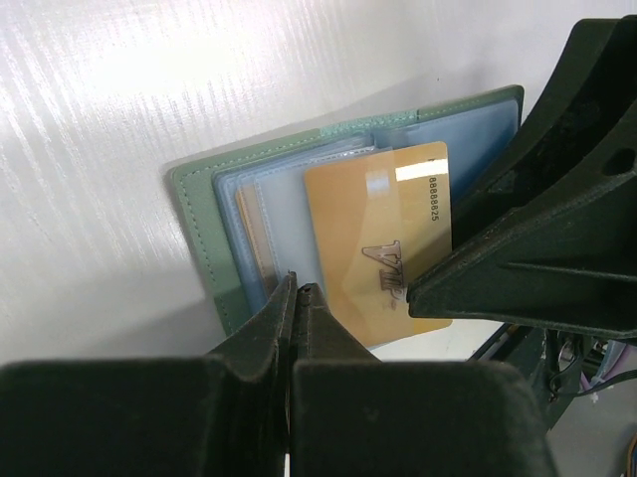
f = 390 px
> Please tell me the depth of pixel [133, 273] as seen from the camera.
12.7 cm
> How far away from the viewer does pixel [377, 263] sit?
15.9 cm
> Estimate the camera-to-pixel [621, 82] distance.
14.0 cm
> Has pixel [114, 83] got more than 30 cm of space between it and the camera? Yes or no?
no
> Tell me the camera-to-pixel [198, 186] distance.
13.3 cm
